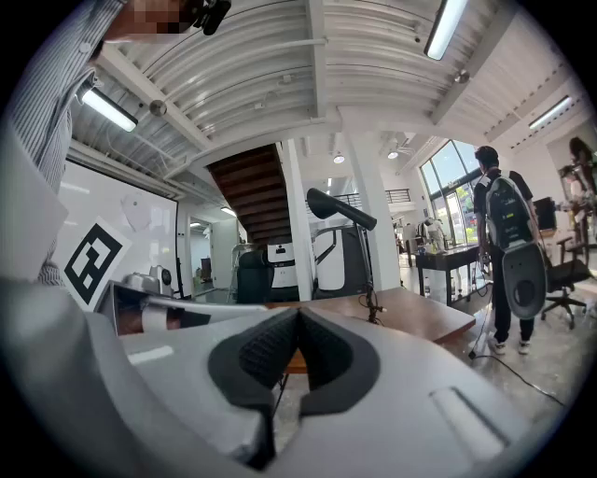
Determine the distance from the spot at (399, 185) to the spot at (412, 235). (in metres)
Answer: Straight line: 2.77 m.
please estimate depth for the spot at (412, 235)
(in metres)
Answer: It's 6.00 m away.
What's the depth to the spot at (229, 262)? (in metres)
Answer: It's 3.68 m away.
